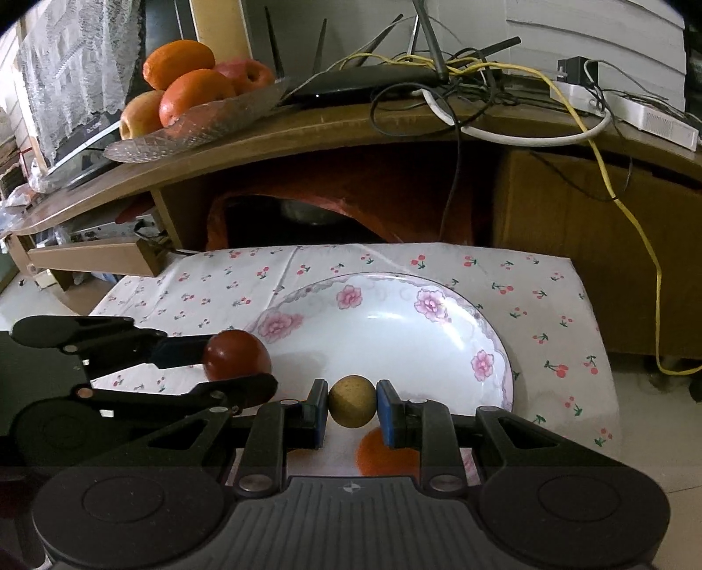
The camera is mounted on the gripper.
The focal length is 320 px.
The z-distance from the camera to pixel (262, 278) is 0.33 m.
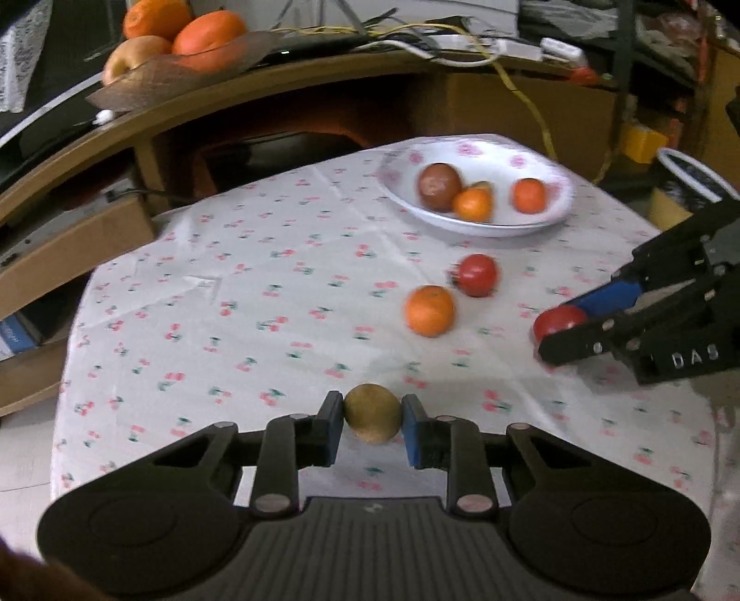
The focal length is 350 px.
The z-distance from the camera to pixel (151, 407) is 0.18 m.
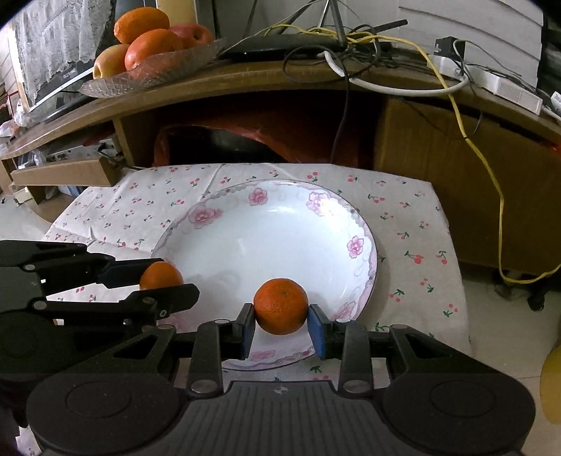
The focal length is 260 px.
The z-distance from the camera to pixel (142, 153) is 0.40 m.
